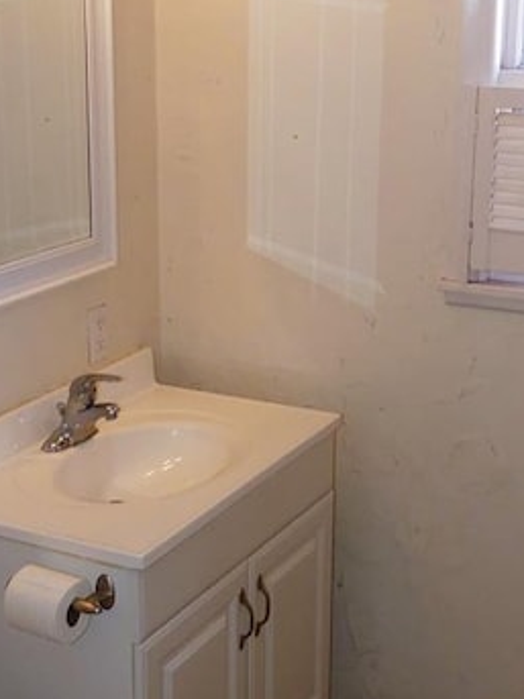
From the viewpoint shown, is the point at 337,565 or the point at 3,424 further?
the point at 337,565

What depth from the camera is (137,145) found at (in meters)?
2.88

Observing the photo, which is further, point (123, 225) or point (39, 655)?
point (123, 225)

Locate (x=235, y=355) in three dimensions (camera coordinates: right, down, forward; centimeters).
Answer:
(-6, 1, 300)

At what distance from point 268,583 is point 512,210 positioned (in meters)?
0.88

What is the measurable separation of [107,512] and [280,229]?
33.7 inches

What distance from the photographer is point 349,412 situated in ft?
9.51

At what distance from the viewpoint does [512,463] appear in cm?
276

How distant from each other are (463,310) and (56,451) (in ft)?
2.88

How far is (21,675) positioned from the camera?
2311 mm

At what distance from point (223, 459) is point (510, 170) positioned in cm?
81

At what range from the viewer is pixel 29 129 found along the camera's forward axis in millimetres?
2507

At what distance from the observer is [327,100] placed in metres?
2.75

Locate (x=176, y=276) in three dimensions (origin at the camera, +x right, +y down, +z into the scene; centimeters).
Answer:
(-20, -17, 302)

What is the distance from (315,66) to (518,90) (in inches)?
17.1

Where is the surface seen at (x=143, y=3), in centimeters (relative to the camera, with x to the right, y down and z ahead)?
(-25, -74, 283)

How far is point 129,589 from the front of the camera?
2.15 m

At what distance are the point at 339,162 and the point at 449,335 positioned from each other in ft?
1.41

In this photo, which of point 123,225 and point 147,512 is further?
point 123,225

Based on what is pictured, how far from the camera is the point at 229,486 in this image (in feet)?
7.93

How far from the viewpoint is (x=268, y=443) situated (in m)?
2.64
